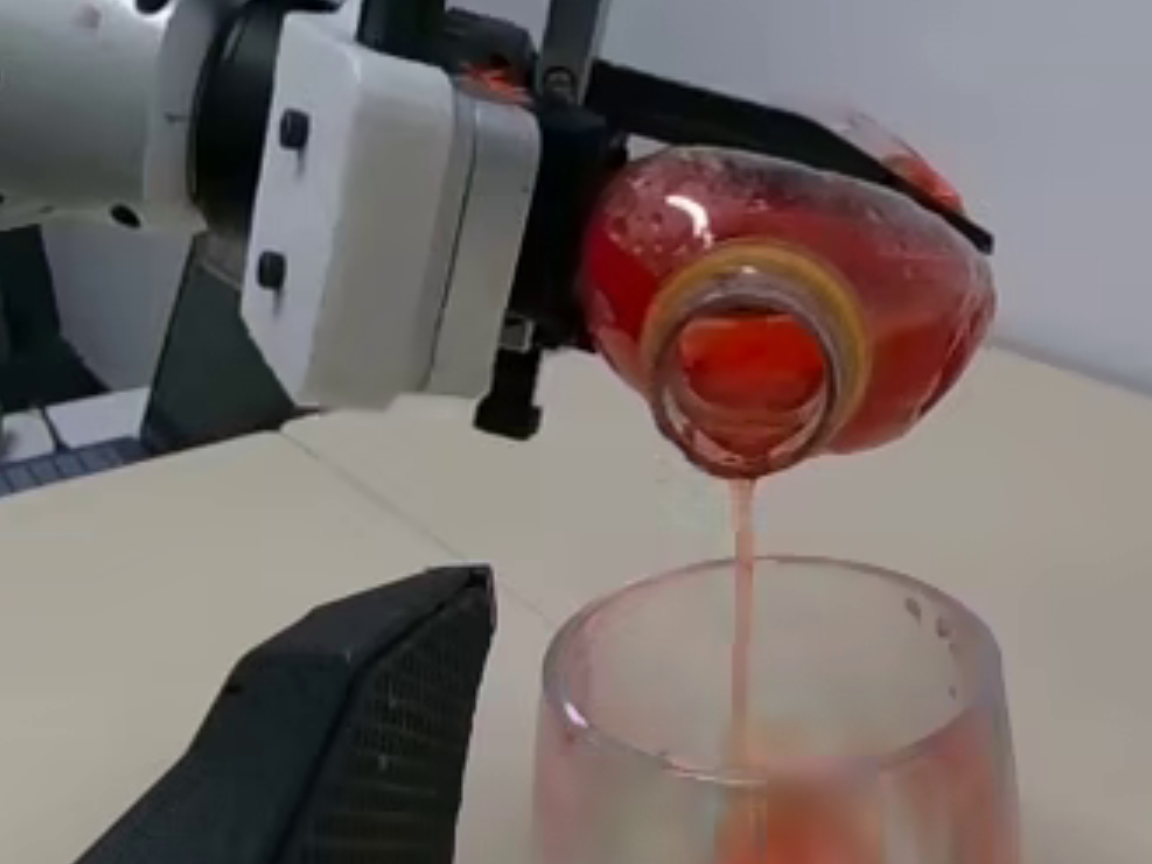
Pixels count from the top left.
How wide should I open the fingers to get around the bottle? 5.8 cm
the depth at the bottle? 18.2 cm
